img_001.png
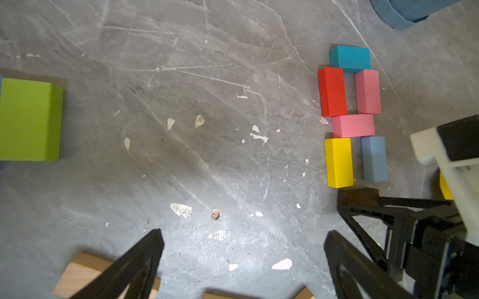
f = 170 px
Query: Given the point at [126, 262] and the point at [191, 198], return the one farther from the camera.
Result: Looking at the point at [126, 262] and the point at [191, 198], the one further back is the point at [191, 198].
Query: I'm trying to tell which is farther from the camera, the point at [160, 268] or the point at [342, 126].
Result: Given the point at [160, 268] and the point at [342, 126], the farther one from the lens is the point at [342, 126].
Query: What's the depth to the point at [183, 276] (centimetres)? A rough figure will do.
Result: Seen from the camera, the point at [183, 276] lies at a depth of 17 cm.
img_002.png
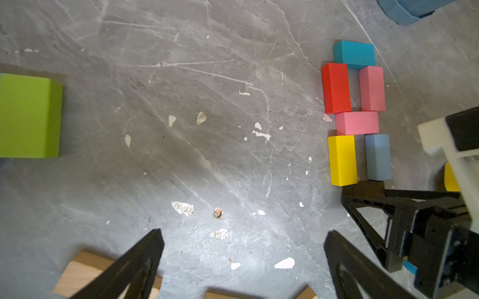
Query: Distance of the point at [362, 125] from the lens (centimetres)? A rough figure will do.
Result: Seen from the camera, the point at [362, 125] lies at a depth of 23 cm.
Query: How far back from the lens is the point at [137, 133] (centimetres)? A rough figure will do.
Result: The point at [137, 133] has a depth from the camera of 16 cm.
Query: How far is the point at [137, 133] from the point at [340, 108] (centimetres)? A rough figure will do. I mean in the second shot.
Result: Measured point to point, the point at [137, 133] and the point at [340, 108] are 24 cm apart.
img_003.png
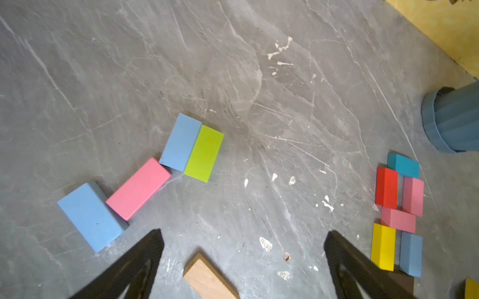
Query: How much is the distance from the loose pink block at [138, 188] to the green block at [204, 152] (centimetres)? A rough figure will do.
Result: The distance separating the loose pink block at [138, 188] and the green block at [204, 152] is roughly 8 cm.
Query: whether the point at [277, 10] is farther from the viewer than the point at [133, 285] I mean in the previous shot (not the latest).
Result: yep
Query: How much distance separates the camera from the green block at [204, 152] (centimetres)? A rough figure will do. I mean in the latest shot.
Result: The distance between the lens and the green block at [204, 152] is 21 cm.
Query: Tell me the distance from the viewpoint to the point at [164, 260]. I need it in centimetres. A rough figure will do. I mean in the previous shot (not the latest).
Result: The camera is separated from the point at [164, 260] by 16 cm.
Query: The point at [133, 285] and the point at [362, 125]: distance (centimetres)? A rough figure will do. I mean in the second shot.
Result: The point at [362, 125] lies at a distance from the point at [133, 285] of about 28 cm.
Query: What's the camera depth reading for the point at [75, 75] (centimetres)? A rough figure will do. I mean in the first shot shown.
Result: The camera is separated from the point at [75, 75] by 15 cm.
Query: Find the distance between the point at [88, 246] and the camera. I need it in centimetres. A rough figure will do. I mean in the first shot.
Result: The point at [88, 246] is at a depth of 15 cm.
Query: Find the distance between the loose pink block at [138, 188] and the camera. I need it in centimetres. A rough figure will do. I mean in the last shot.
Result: Looking through the camera, the loose pink block at [138, 188] is about 18 cm away.
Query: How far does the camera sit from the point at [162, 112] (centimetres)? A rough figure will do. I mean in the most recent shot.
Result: The camera is separated from the point at [162, 112] by 21 cm.
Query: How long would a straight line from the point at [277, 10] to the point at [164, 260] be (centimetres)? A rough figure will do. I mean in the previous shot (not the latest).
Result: A string stretched from the point at [277, 10] to the point at [164, 260] would measure 30 cm.
